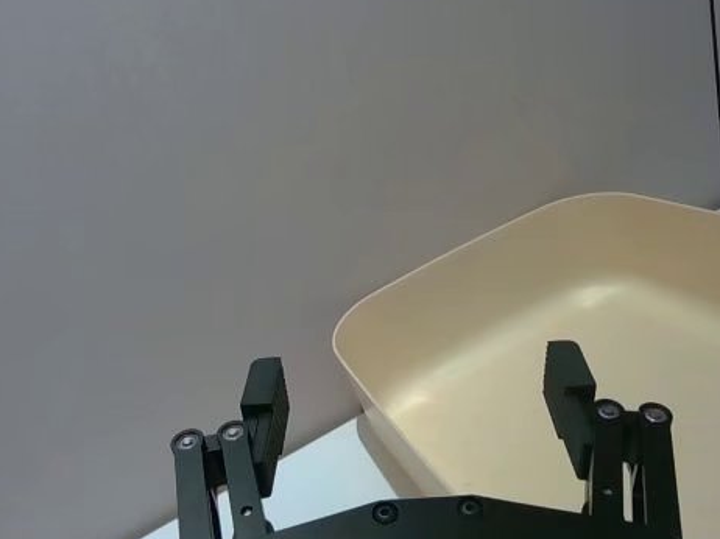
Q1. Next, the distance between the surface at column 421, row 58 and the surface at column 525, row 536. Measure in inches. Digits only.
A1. 12.9

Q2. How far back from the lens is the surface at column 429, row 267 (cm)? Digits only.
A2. 42.9

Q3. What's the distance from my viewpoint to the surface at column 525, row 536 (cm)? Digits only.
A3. 11.8

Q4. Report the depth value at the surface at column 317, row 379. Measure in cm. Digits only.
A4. 42.1

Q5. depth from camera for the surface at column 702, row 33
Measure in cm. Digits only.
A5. 47.8

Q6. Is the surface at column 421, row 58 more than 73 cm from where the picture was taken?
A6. no

